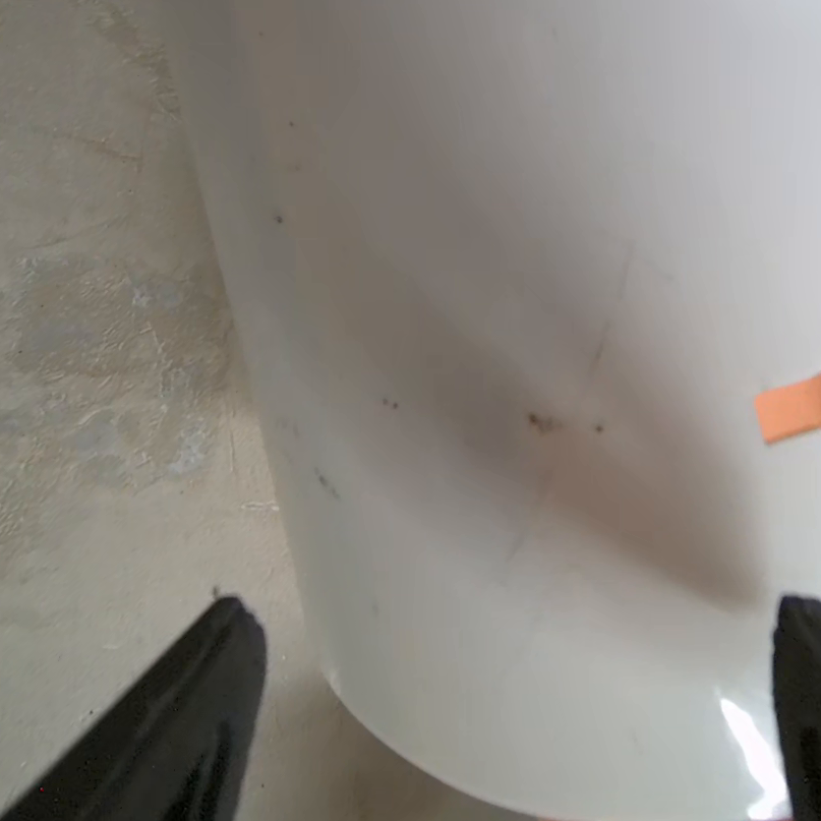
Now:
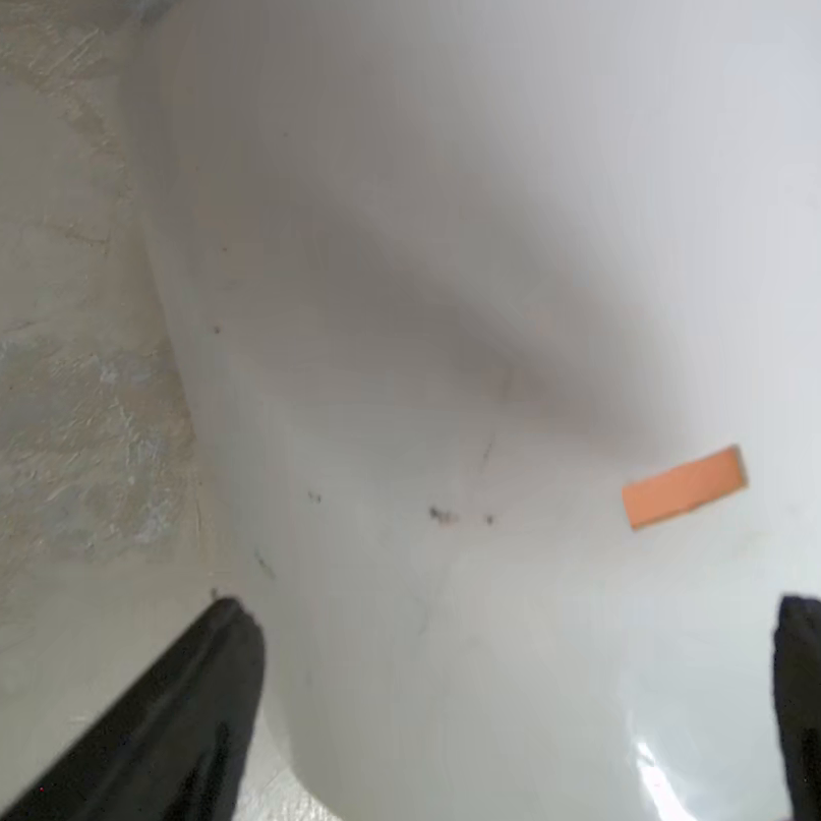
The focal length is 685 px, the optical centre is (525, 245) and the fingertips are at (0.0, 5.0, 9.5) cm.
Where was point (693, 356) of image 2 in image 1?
out of view
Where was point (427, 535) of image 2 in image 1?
[524, 445]
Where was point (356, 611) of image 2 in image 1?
[435, 533]
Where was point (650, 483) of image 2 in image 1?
[787, 392]
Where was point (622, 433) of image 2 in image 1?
[754, 335]
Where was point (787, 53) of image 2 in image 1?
out of view
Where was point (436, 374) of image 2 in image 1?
[538, 266]
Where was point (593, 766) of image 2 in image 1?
[696, 713]
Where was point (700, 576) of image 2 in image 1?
out of view
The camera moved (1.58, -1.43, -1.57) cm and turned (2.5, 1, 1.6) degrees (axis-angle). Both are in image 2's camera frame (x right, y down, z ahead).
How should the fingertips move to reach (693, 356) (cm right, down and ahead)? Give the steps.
Same point in image 1: out of view, so can't triangulate
Depth by eye: about 12.1 cm
Right of the camera: about 3.0 cm
Down from the camera: about 1.8 cm
Offset = (right, down, depth) - fingertips = (3.0, 1.8, 12.1) - (0.0, 5.0, 9.5) = (3.0, -3.2, 2.6) cm
Would the fingertips close on that exact spot? no
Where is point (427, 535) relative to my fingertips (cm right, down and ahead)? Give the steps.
Same point in image 1: (524, 445)
Lens distortion: small
Without the rotation = (524, 445) rotated by (-2.5, -1, -1.6) degrees = (518, 478)
Parallax in x = 518 - 427 = 91 px
Pixels from centre = 518 - 525 = -7 px
Depth = (focal length * move right - pixels from centre * move ahead) / parallax = (685 * 1.58 - (-7) * (-1.57)) / 91 = (1082.3 - 10.99) / 91 = 1071.31 / 91 = 11.8 cm
Right of the camera: about -1.7 cm
Down from the camera: about 4.7 cm
Offset = (right, down, depth) - fingertips = (-1.7, 4.7, 11.8) - (0.0, 5.0, 9.5) = (-1.7, -0.3, 2.3) cm
Would the fingertips close on that exact spot? no
